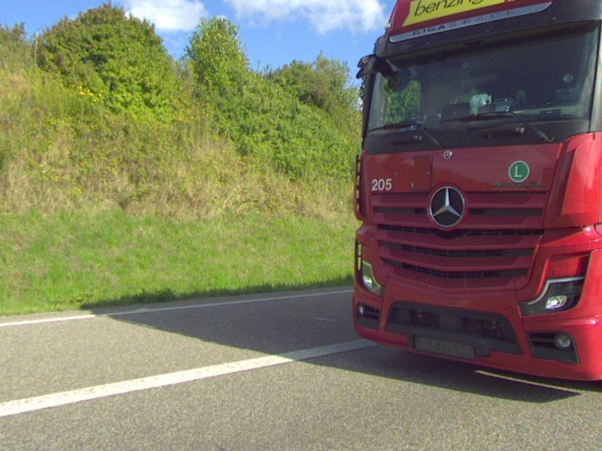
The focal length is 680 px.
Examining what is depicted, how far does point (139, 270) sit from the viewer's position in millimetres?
14986

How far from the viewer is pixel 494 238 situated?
586 centimetres

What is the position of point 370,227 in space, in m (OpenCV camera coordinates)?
(0.68, 0.02, 6.90)

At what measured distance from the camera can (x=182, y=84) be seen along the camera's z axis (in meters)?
24.5

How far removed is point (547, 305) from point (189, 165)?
16271mm

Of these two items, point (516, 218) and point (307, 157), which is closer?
point (516, 218)

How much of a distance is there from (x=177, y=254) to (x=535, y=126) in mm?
11842

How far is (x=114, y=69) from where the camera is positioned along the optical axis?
72.5 feet

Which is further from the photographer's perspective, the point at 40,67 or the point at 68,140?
the point at 40,67

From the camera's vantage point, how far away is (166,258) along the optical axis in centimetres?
1604

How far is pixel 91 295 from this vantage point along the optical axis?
13.2 metres

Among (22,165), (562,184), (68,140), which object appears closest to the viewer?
(562,184)

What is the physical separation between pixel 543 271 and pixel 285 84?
23155mm

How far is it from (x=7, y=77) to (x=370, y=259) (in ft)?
54.8

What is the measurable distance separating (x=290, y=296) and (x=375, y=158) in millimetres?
5695

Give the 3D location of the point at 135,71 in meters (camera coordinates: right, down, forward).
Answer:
(-5.57, -5.00, 22.19)

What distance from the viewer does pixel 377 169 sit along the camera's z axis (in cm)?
675

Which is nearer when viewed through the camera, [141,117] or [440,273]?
[440,273]

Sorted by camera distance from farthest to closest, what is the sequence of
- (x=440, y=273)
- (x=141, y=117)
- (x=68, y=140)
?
(x=141, y=117), (x=68, y=140), (x=440, y=273)

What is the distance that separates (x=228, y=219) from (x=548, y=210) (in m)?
14.5

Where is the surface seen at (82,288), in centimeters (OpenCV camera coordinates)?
(-377, 105, 1137)

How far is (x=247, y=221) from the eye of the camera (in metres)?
19.8

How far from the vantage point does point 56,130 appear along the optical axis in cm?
1801
